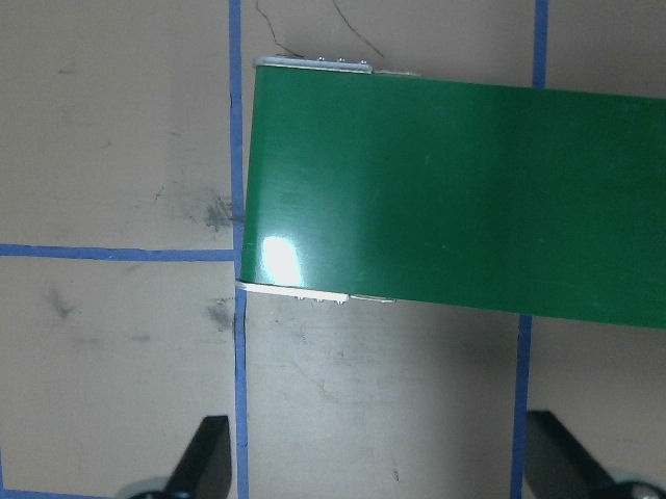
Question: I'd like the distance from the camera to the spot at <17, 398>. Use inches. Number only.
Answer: 17.6

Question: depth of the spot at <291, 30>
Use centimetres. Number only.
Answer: 39.2

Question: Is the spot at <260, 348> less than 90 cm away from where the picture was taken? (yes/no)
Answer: Yes

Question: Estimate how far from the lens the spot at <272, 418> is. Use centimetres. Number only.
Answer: 42.9

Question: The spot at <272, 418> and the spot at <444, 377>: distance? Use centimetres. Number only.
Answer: 15.7

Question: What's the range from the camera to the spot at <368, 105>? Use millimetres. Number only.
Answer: 326

